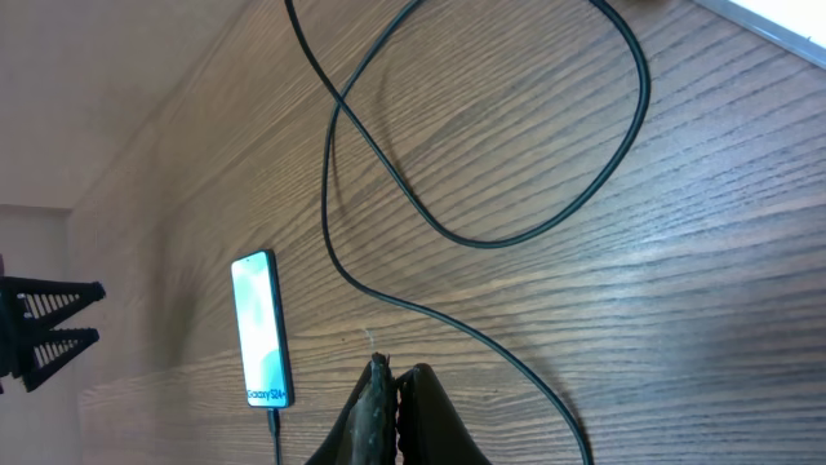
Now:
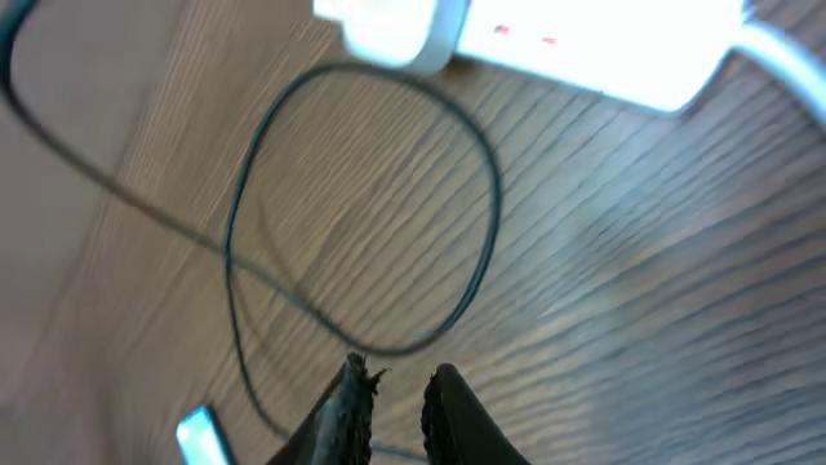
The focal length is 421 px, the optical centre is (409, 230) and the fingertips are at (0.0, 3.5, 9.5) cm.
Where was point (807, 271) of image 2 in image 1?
out of view
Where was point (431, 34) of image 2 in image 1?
out of view
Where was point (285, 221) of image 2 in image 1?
[406, 100]
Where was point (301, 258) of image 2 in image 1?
[411, 137]
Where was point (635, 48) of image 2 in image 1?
out of view
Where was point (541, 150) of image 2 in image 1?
[702, 90]
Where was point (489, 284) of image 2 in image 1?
[596, 203]
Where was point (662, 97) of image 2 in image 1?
out of view
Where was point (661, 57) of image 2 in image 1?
out of view
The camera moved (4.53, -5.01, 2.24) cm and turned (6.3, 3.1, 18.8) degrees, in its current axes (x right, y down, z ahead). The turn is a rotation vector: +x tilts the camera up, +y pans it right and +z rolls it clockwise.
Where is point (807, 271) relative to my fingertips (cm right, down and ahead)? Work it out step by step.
In image 1: out of view, so can't triangulate
Depth by eye ≈ 15.3 cm
Right of the camera ≈ 14.7 cm
Down from the camera ≈ 1.5 cm
From the fingertips = (right, down, depth) − fingertips = (14.7, 1.5, 15.3) − (0.0, 3.5, 9.5) = (14.7, -2.0, 5.8) cm
Between the fingers? no
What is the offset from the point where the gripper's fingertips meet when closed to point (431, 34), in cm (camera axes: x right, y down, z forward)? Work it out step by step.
In image 1: out of view, so can't triangulate
Depth by eye ≈ 17.6 cm
Right of the camera = (x − centre x) × depth / focal length = (431 − 409) × 17.6 / 421 = 0.9 cm
Down from the camera = (y − centre y) × depth / focal length = (34 − 230) × 17.6 / 421 = -8.2 cm
From the fingertips = (right, down, depth) − fingertips = (0.9, -8.2, 17.6) − (0.0, 3.5, 9.5) = (0.9, -11.7, 8.1) cm
Between the fingers? no
